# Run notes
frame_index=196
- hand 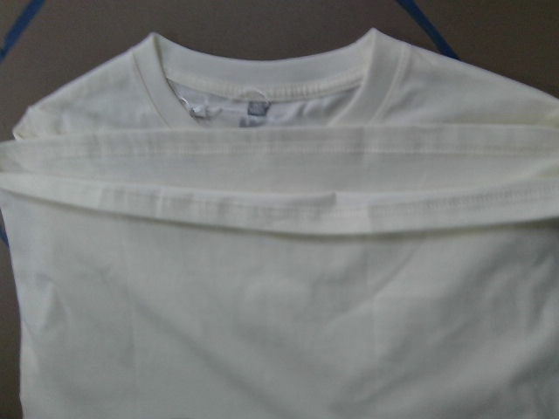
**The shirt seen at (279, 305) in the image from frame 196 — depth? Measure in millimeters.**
329 millimeters

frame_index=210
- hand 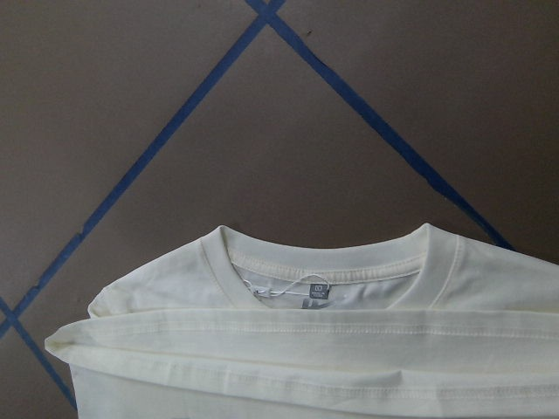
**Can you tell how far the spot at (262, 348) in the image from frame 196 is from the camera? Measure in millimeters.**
339 millimeters

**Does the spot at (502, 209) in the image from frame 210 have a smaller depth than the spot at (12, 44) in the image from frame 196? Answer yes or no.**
Yes

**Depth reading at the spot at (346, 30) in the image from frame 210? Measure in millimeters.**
310 millimeters

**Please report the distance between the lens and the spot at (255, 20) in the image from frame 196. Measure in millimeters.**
299 millimeters

